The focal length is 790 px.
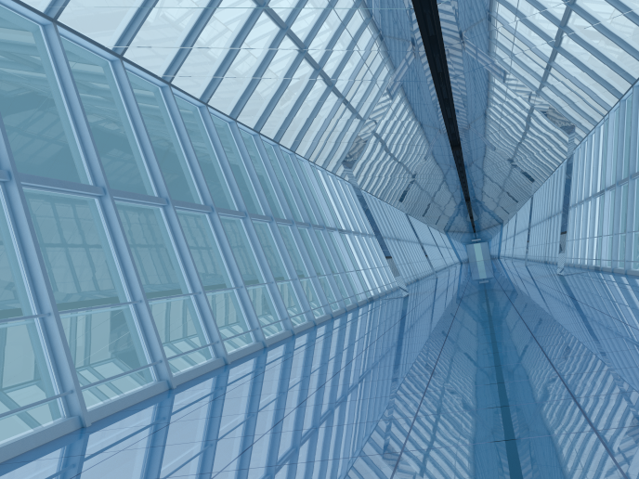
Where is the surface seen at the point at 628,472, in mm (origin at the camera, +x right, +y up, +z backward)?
(1282, -924, -3655)

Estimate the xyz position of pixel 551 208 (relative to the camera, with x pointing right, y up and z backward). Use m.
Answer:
(12.44, 1.67, -43.37)

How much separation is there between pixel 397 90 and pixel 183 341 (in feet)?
59.9

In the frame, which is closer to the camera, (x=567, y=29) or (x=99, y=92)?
(x=567, y=29)

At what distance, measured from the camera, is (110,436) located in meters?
6.67

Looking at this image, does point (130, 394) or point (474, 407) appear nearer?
point (474, 407)

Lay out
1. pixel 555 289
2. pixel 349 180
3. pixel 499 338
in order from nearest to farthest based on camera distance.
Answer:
pixel 499 338 → pixel 555 289 → pixel 349 180

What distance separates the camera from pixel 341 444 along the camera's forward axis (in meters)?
5.11

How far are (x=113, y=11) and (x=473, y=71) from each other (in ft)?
18.9

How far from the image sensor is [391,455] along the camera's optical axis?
4.63m

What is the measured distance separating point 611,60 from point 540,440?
1255 centimetres

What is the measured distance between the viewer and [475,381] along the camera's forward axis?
263 inches

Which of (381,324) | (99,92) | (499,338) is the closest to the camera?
(499,338)

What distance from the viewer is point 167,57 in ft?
37.8

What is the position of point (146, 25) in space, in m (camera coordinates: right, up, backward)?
(-2.22, 2.65, -9.72)

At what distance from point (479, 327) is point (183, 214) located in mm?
20432

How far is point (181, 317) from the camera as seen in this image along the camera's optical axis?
2929cm

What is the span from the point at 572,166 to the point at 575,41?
1261cm

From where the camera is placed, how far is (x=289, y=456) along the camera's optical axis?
4996 mm

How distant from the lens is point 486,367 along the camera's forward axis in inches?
292

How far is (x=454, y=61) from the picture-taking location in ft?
36.4

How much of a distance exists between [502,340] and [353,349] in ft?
7.11
